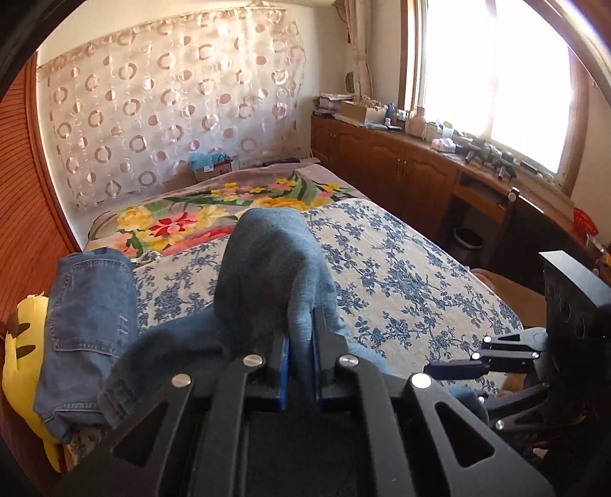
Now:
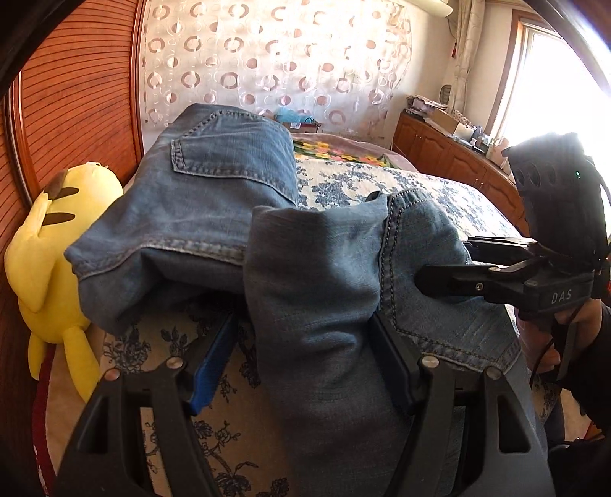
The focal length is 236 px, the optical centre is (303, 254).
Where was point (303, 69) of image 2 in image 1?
[202, 109]
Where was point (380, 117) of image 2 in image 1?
[290, 128]
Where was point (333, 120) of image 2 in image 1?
[246, 148]
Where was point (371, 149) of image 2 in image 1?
[280, 170]
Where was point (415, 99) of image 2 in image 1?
[321, 99]
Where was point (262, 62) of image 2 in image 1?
[161, 115]
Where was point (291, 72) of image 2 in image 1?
[192, 116]
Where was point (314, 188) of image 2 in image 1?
[156, 301]
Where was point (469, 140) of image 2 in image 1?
[382, 121]
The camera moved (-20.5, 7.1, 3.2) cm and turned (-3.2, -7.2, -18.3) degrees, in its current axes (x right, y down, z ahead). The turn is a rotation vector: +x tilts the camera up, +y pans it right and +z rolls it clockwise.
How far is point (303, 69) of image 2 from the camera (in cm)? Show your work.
Same point in image 1: (202, 109)
Lens distortion: too large to triangulate
Estimated depth ≈ 146.3 cm
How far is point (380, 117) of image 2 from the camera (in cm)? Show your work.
Same point in image 1: (290, 128)
Lens distortion: too large to triangulate
Estimated depth ≈ 183.3 cm
